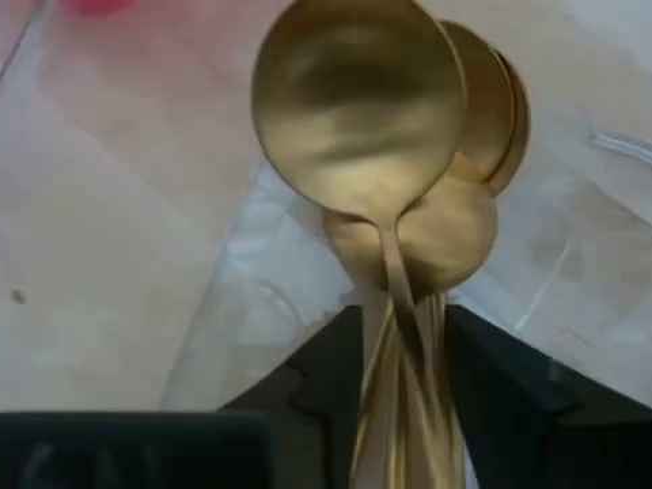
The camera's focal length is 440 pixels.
Q1. How much is the distance from the point at x=444, y=53 to the point at x=609, y=174?
Options: 0.041 metres | 0.086 metres
A1. 0.086 metres

Q2. Checking: how far is the point at x=514, y=288 from my camera right now?
Options: 0.048 metres | 0.080 metres | 0.134 metres | 0.028 metres
A2. 0.134 metres

Q3. Range to the point at x=444, y=53?
Options: 0.024 metres | 0.046 metres | 0.165 metres | 0.087 metres
A3. 0.087 metres

Q4. How far does the camera sit from the point at x=624, y=283?
Options: 0.390 metres | 0.131 metres | 0.226 metres | 0.674 metres
A4. 0.131 metres

Q5. How far back from the lens is the point at x=3, y=300?
Options: 0.298 metres | 0.150 metres
A5. 0.150 metres

